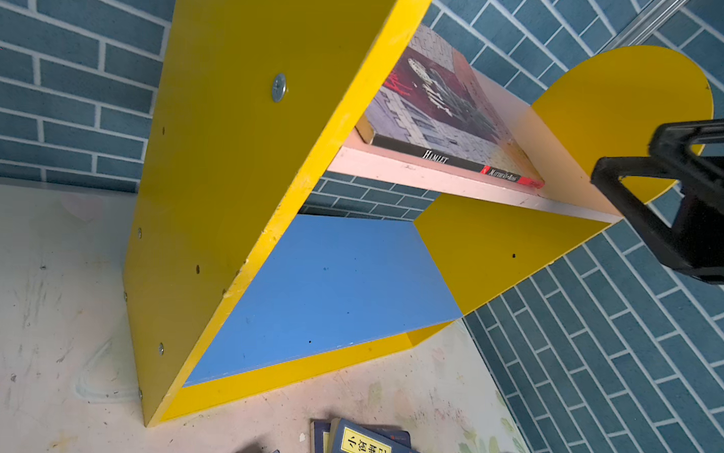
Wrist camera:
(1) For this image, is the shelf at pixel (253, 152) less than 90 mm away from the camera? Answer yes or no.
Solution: No.
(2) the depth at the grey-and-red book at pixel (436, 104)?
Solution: 222 mm.
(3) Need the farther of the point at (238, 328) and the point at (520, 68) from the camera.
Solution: The point at (520, 68).
